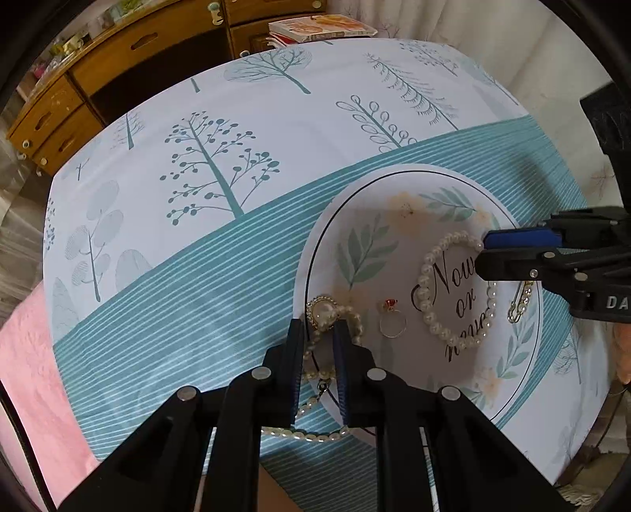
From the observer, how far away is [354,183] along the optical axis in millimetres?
151

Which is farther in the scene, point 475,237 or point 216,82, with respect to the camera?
point 216,82

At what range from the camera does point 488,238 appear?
0.448 ft

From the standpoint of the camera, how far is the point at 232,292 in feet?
0.432

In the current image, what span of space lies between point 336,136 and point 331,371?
157 millimetres

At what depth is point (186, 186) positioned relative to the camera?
0.147 meters

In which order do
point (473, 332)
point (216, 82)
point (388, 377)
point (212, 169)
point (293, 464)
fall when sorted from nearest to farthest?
point (388, 377) → point (293, 464) → point (473, 332) → point (212, 169) → point (216, 82)

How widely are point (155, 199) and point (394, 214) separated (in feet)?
0.550

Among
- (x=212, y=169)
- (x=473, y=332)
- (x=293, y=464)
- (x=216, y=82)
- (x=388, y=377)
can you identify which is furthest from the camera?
(x=216, y=82)

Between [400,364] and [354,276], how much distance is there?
0.058 meters

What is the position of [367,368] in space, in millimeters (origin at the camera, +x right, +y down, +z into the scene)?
(19, 37, 82)

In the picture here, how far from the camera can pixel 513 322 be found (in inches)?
5.19

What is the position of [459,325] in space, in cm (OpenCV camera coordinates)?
(9.2, 3.7, 13.1)

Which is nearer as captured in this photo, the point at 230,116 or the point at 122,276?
the point at 122,276

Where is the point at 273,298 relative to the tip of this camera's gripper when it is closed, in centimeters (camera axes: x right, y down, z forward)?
(-2.2, -1.7, 0.1)

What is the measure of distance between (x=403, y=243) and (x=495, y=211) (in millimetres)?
98

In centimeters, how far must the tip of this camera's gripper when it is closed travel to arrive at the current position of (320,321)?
0.7

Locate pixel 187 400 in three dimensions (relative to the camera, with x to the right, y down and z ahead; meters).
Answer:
(-0.040, 0.043, 0.061)

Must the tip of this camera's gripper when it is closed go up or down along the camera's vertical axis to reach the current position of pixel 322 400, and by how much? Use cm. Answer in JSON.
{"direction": "down", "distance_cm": 3.9}

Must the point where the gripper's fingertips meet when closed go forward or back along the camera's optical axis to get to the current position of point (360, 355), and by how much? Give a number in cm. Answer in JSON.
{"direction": "back", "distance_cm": 4.1}

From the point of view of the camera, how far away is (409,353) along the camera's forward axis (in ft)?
0.415

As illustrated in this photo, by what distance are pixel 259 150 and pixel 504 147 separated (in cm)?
24.7

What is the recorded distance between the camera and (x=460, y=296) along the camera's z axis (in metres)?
0.135

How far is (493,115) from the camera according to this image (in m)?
0.187

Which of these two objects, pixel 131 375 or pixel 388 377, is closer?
pixel 388 377

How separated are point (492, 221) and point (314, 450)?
20.3 centimetres

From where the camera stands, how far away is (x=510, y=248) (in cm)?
10.4
